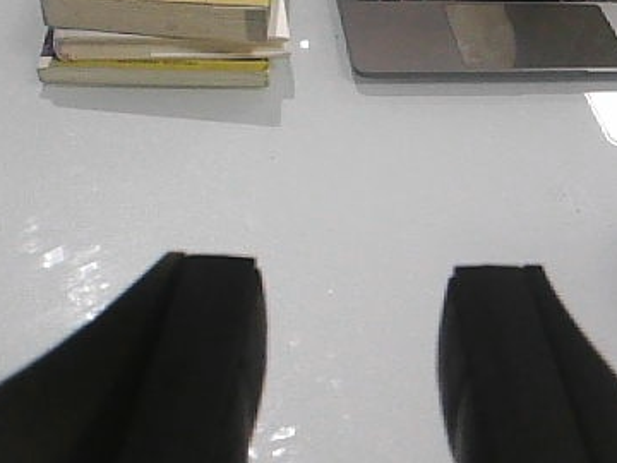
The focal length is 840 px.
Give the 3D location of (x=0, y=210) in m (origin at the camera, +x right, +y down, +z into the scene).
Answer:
(-0.176, -0.014, 0.500)

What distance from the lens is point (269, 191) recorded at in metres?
0.524

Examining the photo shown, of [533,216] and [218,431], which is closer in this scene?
[218,431]

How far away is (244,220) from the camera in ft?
1.664

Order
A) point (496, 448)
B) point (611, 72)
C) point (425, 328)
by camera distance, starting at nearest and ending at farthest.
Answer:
point (496, 448) → point (425, 328) → point (611, 72)

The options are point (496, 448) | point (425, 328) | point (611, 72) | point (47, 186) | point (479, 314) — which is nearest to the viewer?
point (496, 448)

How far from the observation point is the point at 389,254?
0.498m

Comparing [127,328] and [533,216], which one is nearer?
[127,328]

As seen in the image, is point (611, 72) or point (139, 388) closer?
point (139, 388)

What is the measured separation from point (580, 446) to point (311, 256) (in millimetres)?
413

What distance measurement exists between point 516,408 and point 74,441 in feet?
0.137

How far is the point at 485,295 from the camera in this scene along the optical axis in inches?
4.25

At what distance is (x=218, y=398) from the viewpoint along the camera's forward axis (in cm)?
9.0

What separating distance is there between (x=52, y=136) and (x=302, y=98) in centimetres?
16.6

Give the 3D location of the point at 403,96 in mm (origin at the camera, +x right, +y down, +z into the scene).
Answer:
(68, -96, 594)

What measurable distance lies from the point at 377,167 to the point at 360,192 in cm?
2.7

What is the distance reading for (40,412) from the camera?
8.1 cm

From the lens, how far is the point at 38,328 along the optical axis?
0.450 metres

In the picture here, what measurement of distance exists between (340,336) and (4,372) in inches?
6.53

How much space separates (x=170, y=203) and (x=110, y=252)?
48mm

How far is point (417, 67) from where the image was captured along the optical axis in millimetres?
602

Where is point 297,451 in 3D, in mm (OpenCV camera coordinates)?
(-5, 103, 417)

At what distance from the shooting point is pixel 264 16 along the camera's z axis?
1.782ft
